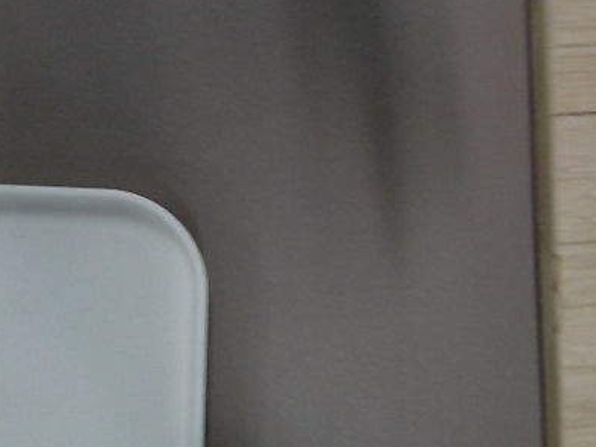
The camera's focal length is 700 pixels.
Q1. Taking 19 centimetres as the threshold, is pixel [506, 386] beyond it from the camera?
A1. Yes

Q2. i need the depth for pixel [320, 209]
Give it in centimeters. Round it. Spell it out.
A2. Twenty-five centimetres

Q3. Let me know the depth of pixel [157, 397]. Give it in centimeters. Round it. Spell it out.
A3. Twenty-six centimetres

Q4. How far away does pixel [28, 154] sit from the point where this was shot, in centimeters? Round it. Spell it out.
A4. Twenty-four centimetres

